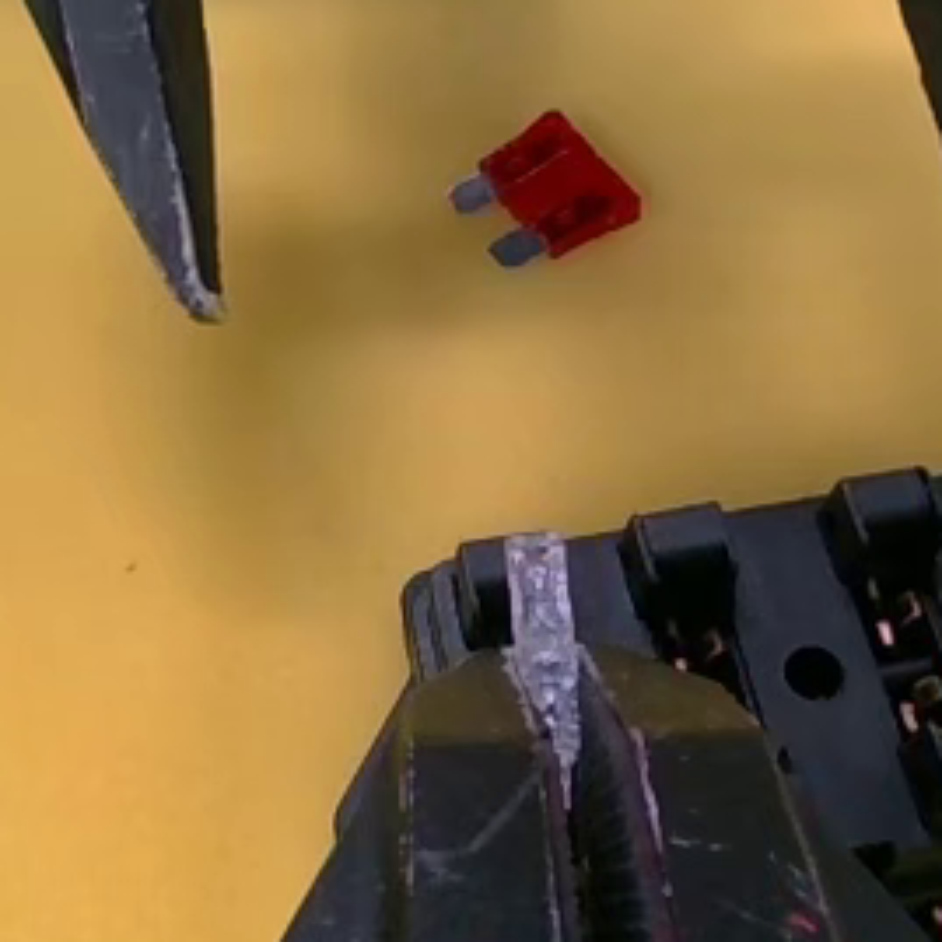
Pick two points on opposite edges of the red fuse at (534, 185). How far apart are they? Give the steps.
Actual span ~ 1.6 cm
Endpoints: (504, 147), (580, 243)
Apparent span = sqrt((580 - 504)**2 + (243 - 147)**2) = 122 px
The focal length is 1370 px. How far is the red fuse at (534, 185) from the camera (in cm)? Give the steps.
Distance from the camera = focal length * actual span / apparent span = 1370 * 1.6 / 122 = 18.0 cm
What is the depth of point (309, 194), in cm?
17.1
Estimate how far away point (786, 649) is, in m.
0.124
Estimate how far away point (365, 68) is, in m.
0.181
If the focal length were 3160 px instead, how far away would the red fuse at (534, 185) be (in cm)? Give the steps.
Distance from the camera = focal length * actual span / apparent span = 3160 * 1.6 / 122 = 41.4 cm
